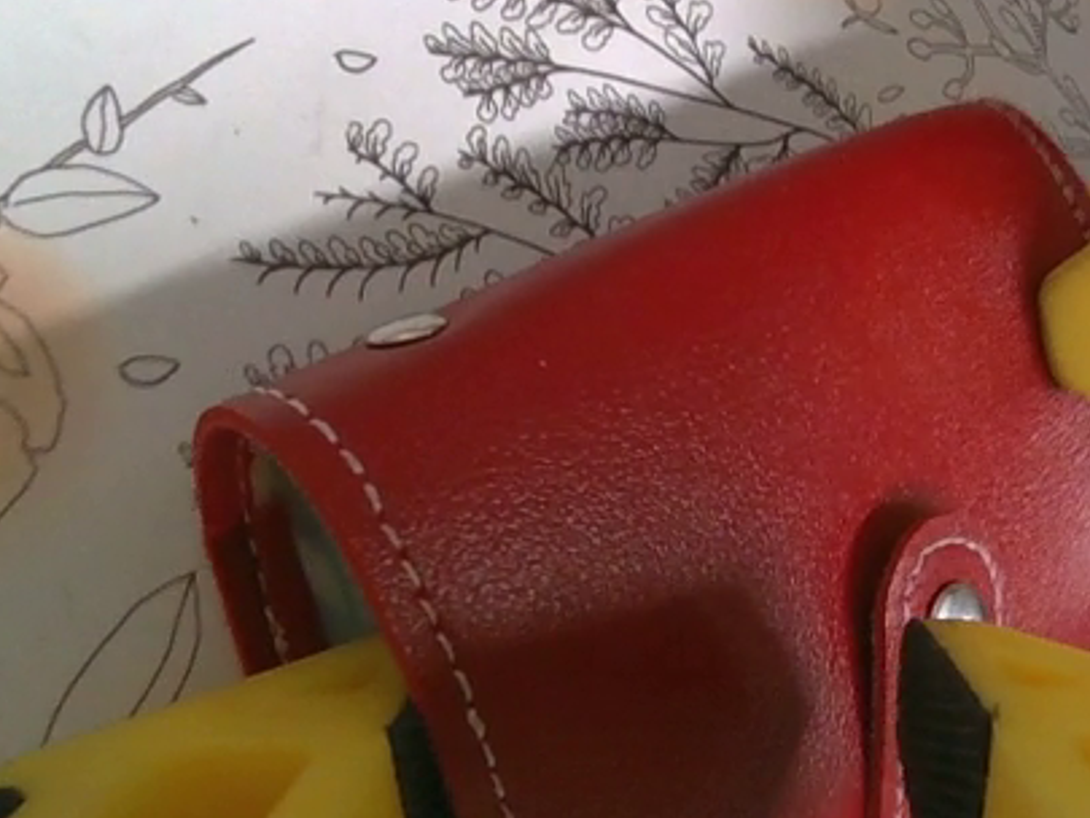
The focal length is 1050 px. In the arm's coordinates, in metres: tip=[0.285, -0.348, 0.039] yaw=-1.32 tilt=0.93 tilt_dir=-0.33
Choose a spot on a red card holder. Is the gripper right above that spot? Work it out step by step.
Red card holder: pixel (644, 512)
Going straight down, the gripper lands at: (694, 667)
Offset right in the picture ≈ -0.009 m
Offset up in the picture ≈ 0.014 m
Picture right, in the arm's axes = (cos(yaw), sin(yaw)) = (cos(-1.32), sin(-1.32)) = (0.248, -0.969)
Picture up, in the arm's axes = (-sin(yaw), cos(yaw)) = (0.969, 0.248)
Move = offset right × picture right + offset up × picture up = -0.009 × (0.248, -0.969) + 0.014 × (0.969, 0.248) = (0.011, 0.012) m
Goal = tip + move = (0.285, -0.348) + (0.011, 0.012) = (0.296, -0.336) m
Length of the move = √(0.011² + 0.012²) = 0.016 m
Lined up (within 0.02 m)? 0.016 < 0.02, so yes
